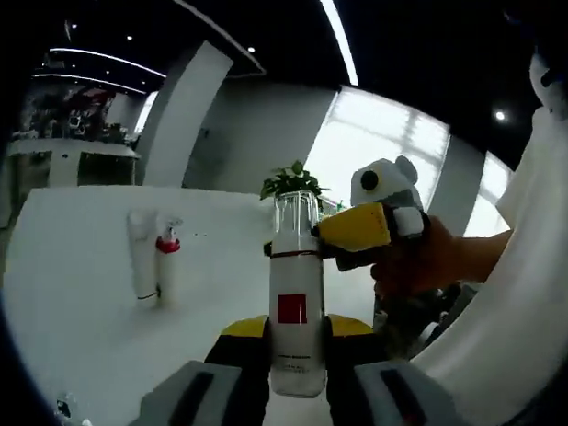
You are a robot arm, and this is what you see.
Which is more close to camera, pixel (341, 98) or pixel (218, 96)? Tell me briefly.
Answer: From the camera's viewpoint, the closer of pixel (341, 98) and pixel (218, 96) is pixel (341, 98).
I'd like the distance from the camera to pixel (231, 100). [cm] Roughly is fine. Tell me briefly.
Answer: In this image, the depth of pixel (231, 100) is roughly 308 cm.
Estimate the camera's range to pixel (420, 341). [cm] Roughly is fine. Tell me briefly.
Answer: From the lens, pixel (420, 341) is about 70 cm away.
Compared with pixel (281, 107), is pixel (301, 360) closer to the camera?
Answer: Yes
